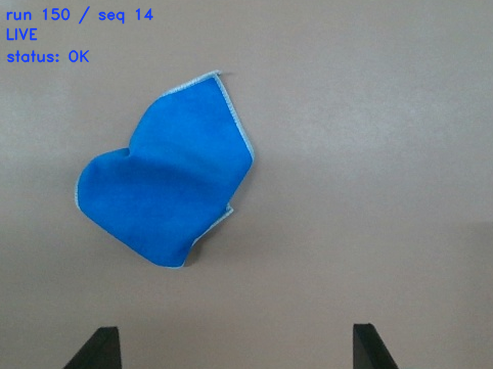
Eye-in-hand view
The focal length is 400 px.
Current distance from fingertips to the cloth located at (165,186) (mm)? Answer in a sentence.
I'd put it at 327 mm.
